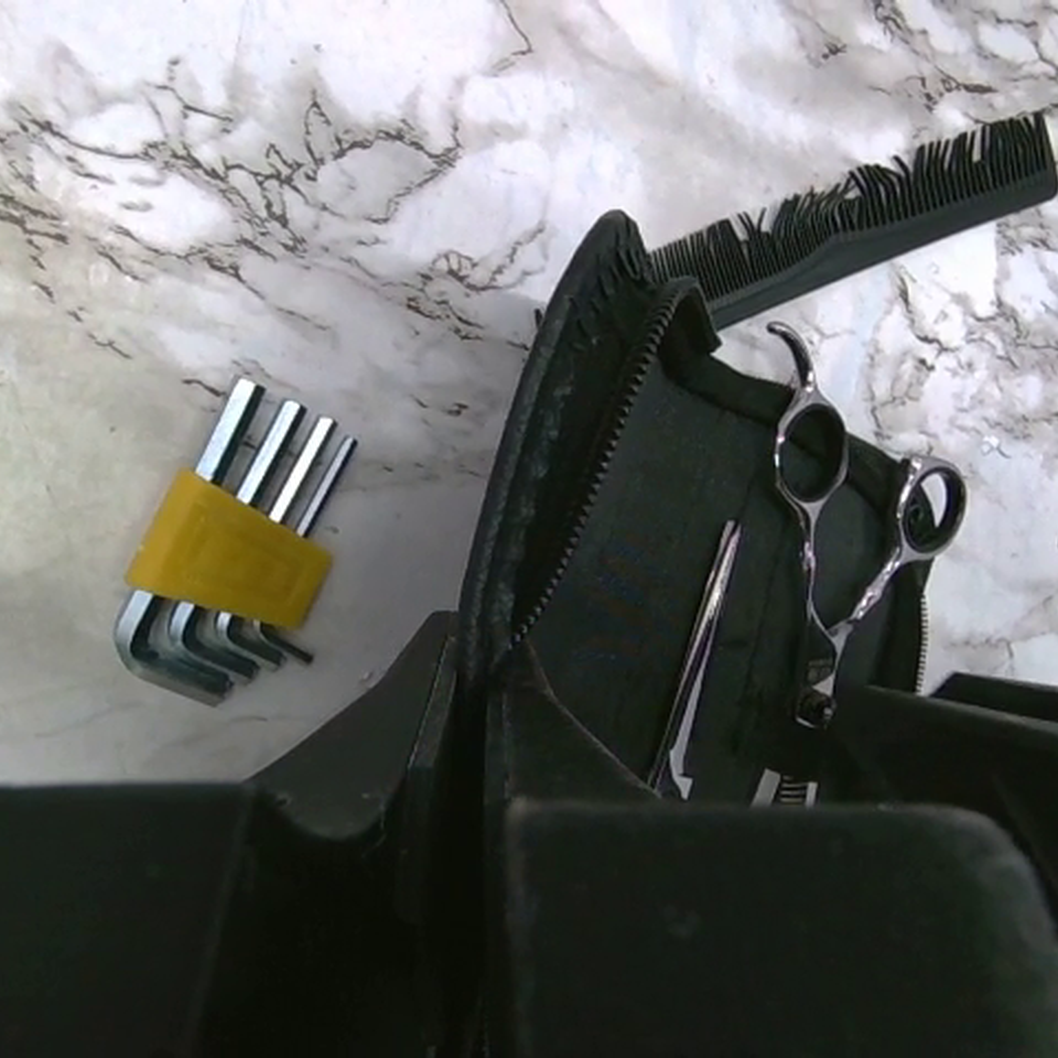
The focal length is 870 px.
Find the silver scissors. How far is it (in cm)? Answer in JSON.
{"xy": [922, 530], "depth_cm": 23.6}
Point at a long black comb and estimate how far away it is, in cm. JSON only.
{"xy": [750, 263], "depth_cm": 20.7}
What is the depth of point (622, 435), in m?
0.191
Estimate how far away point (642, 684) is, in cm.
20.6
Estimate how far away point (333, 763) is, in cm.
8.5
